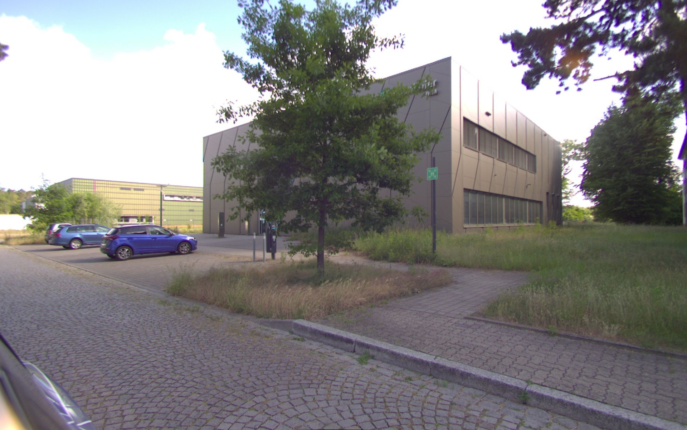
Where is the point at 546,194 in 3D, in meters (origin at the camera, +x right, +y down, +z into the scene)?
(21.44, -1.93, 36.67)

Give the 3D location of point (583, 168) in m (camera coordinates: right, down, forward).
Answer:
(31.52, -5.70, 45.95)

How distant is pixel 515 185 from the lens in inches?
1096

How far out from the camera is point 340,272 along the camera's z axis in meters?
8.95

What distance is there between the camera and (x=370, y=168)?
6.41m

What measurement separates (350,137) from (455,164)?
520 inches

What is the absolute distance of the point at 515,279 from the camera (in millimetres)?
8621

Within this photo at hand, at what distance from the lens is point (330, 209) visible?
8.12 metres

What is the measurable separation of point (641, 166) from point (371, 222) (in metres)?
43.3

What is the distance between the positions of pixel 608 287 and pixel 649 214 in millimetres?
43589

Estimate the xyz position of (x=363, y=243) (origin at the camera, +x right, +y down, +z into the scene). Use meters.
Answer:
(1.14, 1.27, 15.86)

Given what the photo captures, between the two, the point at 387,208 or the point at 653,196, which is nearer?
the point at 387,208

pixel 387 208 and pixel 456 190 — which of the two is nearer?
pixel 387 208

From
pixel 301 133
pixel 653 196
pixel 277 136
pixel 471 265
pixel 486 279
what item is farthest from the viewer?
pixel 653 196

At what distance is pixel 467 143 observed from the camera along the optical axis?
69.7 feet

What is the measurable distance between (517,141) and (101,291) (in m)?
29.1

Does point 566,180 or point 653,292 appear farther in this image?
point 566,180

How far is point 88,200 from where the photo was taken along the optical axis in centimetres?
6288

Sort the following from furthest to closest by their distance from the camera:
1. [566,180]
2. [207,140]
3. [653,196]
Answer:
[566,180], [653,196], [207,140]

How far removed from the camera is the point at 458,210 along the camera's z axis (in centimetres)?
1975

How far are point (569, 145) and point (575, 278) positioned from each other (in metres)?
82.2

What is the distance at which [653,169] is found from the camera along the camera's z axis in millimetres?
38439

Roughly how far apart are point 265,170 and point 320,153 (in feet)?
5.37
